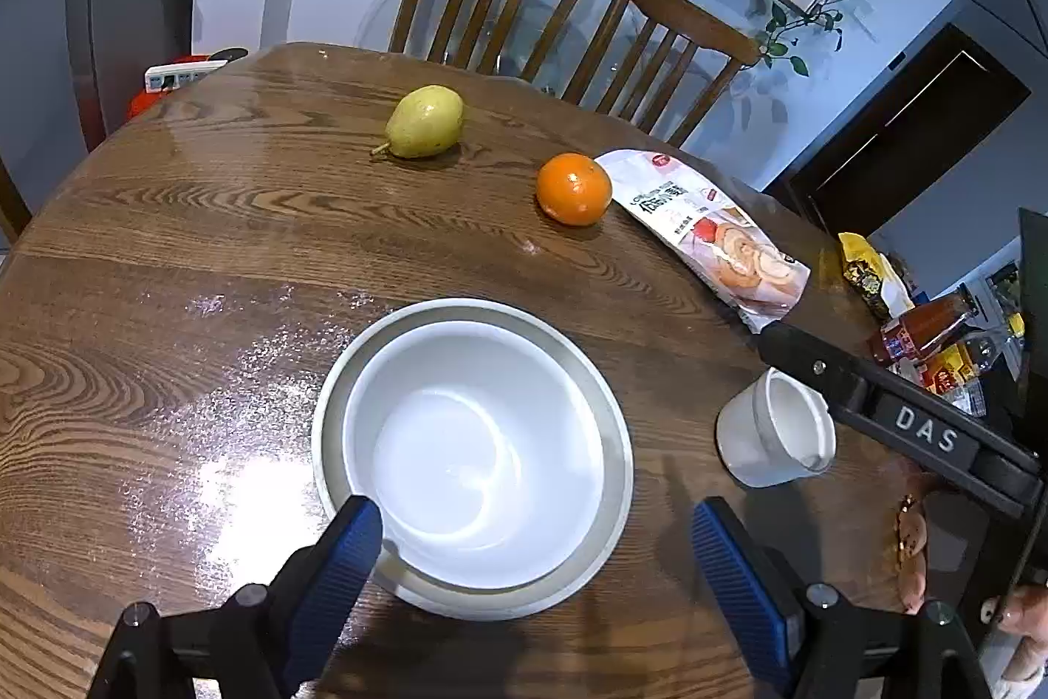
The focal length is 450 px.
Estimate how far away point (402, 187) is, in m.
0.297
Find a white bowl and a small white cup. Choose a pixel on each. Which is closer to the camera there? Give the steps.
White bowl: pixel (473, 443), depth ≈ 22.8 cm
Small white cup: pixel (776, 433), depth ≈ 25.5 cm
Comparison: 22.8 < 25.5
Closer to the camera: white bowl
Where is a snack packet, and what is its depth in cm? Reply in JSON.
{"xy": [673, 199], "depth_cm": 38.6}
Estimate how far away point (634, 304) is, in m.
0.340
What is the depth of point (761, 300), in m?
0.352
